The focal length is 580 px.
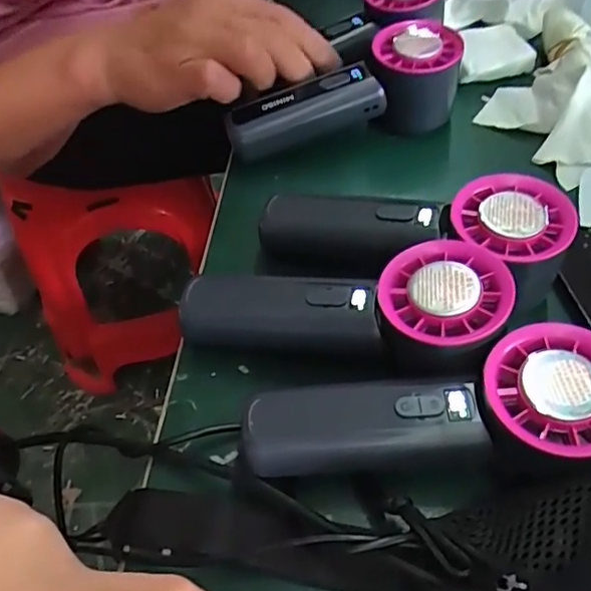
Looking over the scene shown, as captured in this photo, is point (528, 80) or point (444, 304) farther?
point (528, 80)

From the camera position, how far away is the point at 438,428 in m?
0.24

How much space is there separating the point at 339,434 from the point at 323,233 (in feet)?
0.38

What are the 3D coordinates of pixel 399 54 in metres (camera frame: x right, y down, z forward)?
(0.066, -0.152, 0.368)

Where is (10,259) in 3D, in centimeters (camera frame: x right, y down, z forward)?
(-50.7, -6.4, 103.7)

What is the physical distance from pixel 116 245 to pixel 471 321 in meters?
1.17

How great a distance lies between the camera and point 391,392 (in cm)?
24.6

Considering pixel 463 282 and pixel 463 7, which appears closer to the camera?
pixel 463 282

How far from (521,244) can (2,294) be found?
109.3cm

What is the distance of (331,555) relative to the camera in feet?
0.73

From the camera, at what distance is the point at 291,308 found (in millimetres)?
279

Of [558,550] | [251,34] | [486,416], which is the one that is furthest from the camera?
[251,34]

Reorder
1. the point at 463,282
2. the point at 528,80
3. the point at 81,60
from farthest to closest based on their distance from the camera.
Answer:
1. the point at 528,80
2. the point at 81,60
3. the point at 463,282

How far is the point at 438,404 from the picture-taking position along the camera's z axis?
0.24 metres

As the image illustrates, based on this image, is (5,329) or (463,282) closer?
(463,282)

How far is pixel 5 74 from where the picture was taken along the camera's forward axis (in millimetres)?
424

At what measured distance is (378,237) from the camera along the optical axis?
0.31 m

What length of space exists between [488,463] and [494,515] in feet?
0.07

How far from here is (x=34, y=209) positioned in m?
0.79

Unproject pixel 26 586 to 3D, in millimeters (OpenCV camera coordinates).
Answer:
(-85, 92, 185)

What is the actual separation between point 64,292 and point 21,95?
49.5 cm

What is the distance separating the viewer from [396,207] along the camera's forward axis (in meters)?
0.31

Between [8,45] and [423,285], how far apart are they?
0.56 metres
